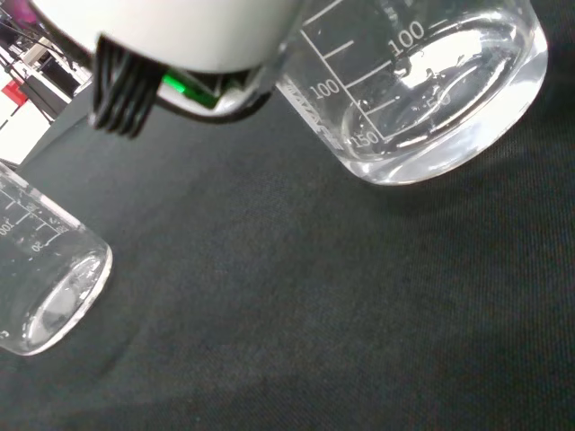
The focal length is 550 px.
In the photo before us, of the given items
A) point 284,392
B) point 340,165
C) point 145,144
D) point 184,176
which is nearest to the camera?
point 284,392

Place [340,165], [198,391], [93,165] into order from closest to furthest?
[198,391], [340,165], [93,165]

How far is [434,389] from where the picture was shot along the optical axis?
0.10 metres

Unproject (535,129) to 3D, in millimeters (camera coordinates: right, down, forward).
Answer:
(58, -21, 132)

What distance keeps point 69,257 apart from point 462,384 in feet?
0.61

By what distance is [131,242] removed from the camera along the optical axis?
0.840ft

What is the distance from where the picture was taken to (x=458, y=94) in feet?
0.42

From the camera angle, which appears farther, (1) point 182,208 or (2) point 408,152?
(1) point 182,208

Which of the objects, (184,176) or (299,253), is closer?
(299,253)

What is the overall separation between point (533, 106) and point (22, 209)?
19.6 cm

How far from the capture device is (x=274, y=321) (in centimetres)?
14.8

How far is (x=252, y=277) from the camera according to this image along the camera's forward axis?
17.0cm

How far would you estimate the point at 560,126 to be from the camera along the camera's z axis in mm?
127

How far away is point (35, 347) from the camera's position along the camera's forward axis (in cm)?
23.3

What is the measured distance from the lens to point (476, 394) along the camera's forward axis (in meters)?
0.10

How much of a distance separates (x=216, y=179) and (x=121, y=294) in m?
0.06

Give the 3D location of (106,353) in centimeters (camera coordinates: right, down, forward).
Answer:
(-6.6, 4.9, 19.8)

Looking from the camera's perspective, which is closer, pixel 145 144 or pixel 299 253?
pixel 299 253

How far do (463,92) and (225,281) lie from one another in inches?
3.67

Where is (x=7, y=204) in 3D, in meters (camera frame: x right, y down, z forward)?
(-0.114, -0.005, 0.225)

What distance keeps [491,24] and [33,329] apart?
20.7 cm

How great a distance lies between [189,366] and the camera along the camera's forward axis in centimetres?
16.0

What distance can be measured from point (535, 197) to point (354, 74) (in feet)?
0.16
